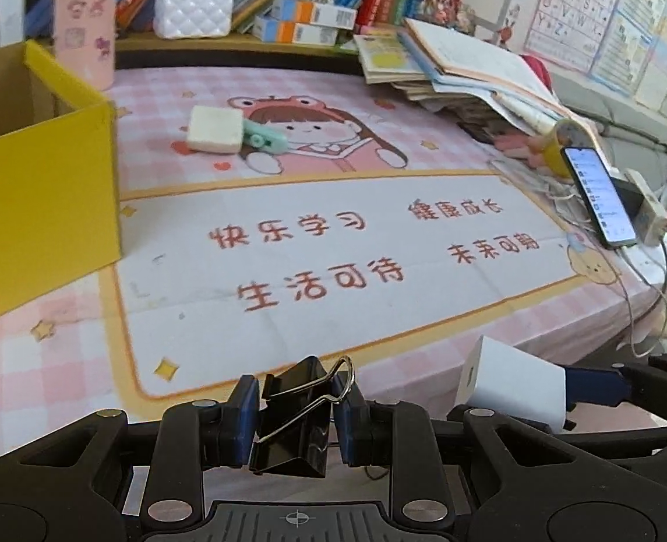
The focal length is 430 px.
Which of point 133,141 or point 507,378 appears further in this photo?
point 133,141

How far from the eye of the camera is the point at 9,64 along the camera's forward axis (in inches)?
10.93

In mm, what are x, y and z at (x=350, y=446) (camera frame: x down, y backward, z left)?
(42, -98, -5)

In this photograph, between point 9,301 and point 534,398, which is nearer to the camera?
point 534,398

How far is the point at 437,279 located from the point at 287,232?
128 mm

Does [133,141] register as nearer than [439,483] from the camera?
No

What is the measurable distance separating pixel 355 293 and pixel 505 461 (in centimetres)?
24.2

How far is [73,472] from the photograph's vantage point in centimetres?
6.1

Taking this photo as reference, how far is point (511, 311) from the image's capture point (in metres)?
0.345

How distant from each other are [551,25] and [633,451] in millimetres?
1589

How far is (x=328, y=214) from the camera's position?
38.0cm

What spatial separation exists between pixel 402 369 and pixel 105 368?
18.1 centimetres

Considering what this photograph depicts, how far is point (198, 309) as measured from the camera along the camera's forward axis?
0.266m

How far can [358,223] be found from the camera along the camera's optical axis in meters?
0.380

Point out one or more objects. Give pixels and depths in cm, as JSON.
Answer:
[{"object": "pink cup", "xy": [85, 28], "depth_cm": 41.0}, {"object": "pink checked mat", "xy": [23, 378], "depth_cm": 19.3}, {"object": "black binder clip", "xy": [294, 428], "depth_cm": 11.9}, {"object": "cream block", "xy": [214, 137], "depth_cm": 38.9}, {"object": "white quilted purse", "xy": [192, 12], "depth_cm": 56.9}, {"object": "phone", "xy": [598, 194], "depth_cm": 51.9}]

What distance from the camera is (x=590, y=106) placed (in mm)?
1281

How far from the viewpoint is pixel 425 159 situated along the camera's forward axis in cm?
52.6

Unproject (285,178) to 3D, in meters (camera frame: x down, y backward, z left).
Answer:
(-0.088, -0.408, 0.045)
